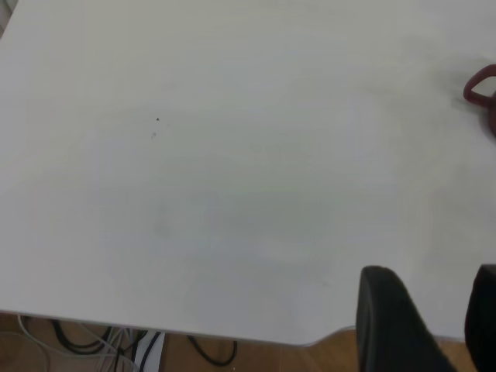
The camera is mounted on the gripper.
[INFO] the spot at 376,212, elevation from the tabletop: 0.0 centimetres
